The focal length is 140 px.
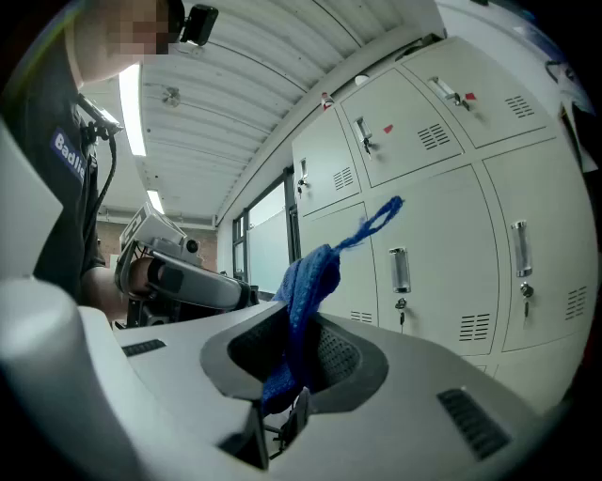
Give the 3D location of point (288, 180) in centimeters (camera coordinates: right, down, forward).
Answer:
(-17.0, -75.9, 182.9)

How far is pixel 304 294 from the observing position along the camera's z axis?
9.0 centimetres

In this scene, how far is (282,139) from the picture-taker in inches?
54.74

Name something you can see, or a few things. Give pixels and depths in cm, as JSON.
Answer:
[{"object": "cloth", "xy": [306, 290], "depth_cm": 9.1}]

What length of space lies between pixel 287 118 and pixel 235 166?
1187 mm

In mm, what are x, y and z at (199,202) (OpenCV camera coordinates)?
(-2376, -819, 2888)

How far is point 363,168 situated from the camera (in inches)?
15.34

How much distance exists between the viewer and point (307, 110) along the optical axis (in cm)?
111.8

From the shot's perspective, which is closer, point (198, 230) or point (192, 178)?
point (192, 178)

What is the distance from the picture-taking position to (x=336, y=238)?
17.95 inches

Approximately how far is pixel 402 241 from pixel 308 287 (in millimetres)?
326

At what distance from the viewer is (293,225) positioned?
1.723 meters

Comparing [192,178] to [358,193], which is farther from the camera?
[192,178]

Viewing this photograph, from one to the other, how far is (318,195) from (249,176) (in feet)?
6.106

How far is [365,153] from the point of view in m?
0.384

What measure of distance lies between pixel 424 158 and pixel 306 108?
141.0 centimetres

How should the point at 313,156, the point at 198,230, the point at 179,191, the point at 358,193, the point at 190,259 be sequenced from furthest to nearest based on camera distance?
the point at 198,230
the point at 179,191
the point at 313,156
the point at 358,193
the point at 190,259

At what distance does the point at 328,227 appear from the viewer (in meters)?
0.482
